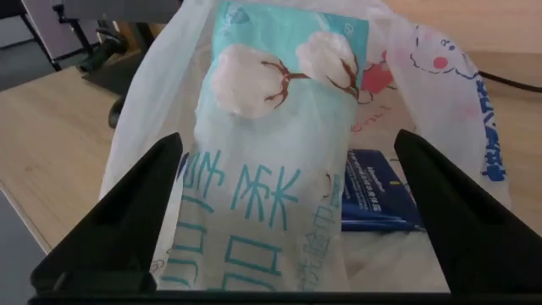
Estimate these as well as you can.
1. Which is at less depth: the surface at (507, 23) or the small dark blue packet? Reply in plain English.
It's the small dark blue packet.
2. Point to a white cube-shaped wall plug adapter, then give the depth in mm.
No white cube-shaped wall plug adapter in view, so I can't say.
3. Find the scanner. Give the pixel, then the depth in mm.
No scanner in view, so I can't say.
